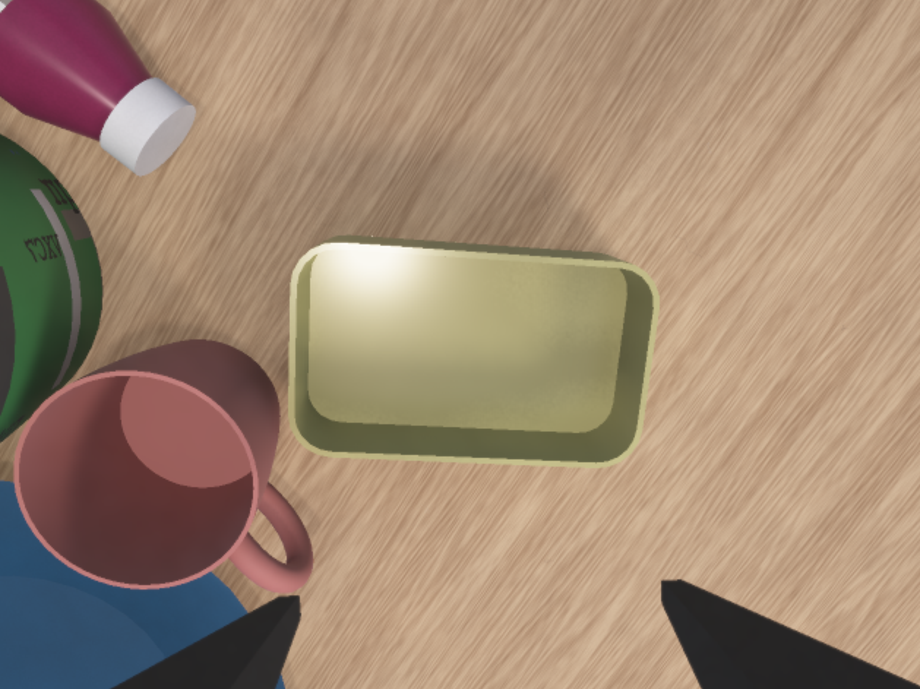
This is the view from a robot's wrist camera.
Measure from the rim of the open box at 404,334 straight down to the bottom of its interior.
about 0.031 meters
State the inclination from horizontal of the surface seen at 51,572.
about 19°
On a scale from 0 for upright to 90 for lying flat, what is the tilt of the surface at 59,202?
about 7°
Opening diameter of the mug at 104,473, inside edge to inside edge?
about 0.069 meters
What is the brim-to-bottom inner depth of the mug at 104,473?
about 0.061 meters
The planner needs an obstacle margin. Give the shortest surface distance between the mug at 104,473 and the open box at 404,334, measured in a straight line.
about 0.006 meters
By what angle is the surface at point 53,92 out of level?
about 30°
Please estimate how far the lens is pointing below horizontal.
about 76°
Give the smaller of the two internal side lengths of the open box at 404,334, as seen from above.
about 0.073 meters
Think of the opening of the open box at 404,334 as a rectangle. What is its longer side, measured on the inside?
about 0.125 meters
